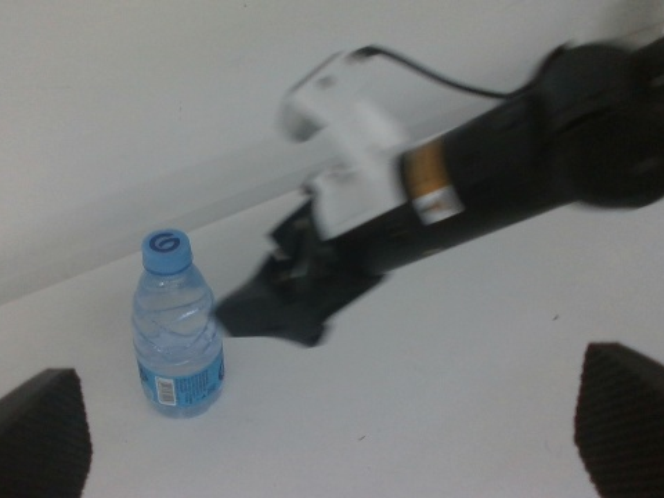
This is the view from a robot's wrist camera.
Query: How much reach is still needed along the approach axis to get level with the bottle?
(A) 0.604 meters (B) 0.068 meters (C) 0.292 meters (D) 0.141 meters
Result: C
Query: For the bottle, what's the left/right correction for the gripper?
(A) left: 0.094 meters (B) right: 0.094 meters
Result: A
